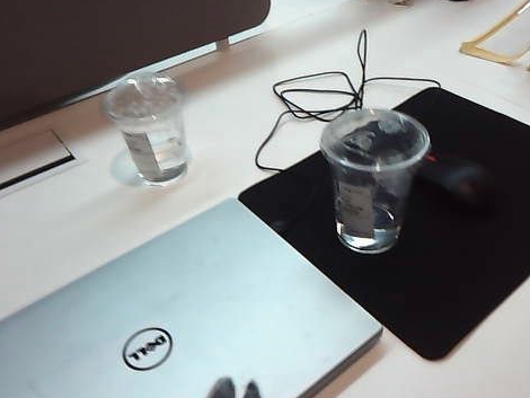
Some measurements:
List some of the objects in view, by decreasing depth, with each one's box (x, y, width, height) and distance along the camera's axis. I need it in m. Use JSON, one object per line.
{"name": "clear plastic cup", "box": [103, 72, 85, 114], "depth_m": 0.555}
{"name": "black computer mouse", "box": [417, 153, 78, 57], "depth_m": 0.546}
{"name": "clear plastic cup", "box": [320, 109, 111, 145], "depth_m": 0.439}

